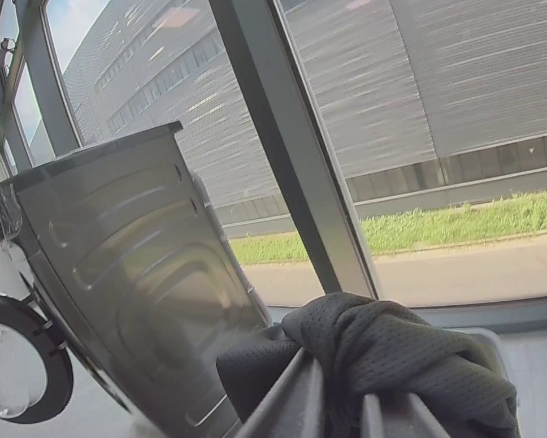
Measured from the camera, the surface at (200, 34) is 32.6 in away.
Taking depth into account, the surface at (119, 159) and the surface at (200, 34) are 20.9 in apart.
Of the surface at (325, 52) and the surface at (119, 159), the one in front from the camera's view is the surface at (119, 159).
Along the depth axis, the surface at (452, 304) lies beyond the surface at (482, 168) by 9.0 in.
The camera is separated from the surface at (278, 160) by 27.9 in.
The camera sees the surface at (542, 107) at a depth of 17.3 in.
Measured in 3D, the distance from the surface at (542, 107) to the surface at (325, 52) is 21.1 in.
